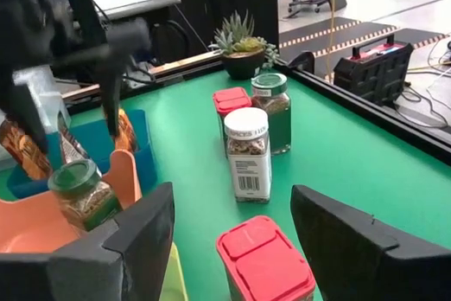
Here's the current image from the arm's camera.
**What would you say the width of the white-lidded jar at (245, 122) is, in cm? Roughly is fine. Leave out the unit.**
4

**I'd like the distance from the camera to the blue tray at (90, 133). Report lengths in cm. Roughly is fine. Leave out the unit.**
45

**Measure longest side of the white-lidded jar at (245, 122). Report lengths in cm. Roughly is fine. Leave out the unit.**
11

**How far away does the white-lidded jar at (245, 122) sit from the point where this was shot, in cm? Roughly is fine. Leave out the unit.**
28

